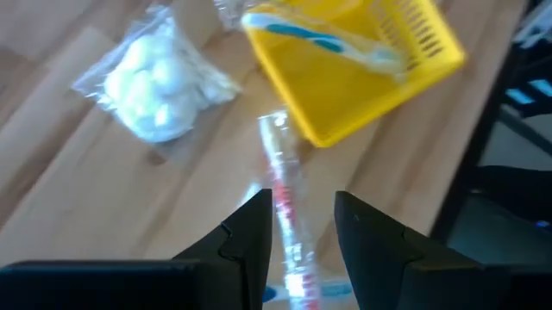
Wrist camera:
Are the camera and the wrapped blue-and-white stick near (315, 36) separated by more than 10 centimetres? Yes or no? yes
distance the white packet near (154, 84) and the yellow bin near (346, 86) 16.9 centimetres
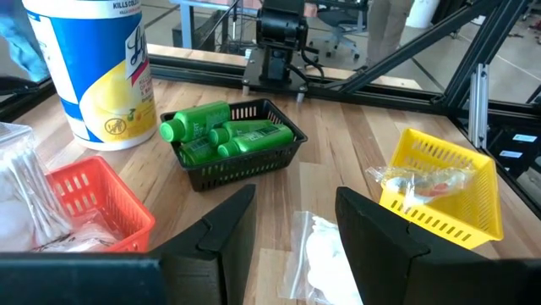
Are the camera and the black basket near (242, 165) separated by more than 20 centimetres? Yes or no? yes
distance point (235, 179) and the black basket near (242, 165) 2.5 centimetres
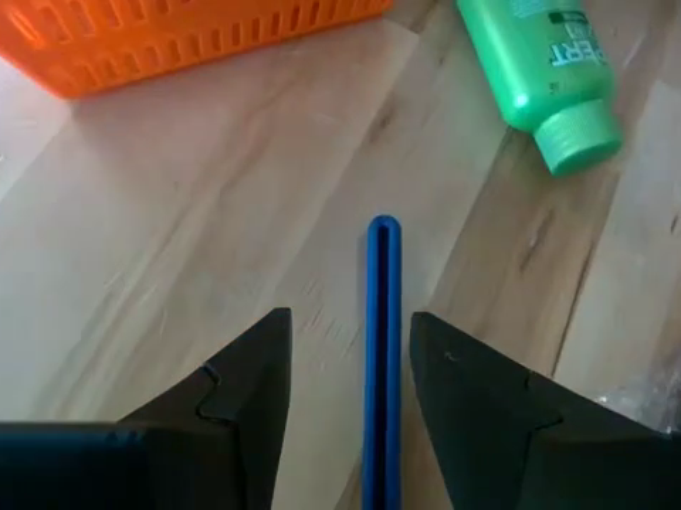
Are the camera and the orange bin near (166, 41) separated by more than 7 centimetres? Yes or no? yes
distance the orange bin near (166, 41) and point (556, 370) 15.5 centimetres
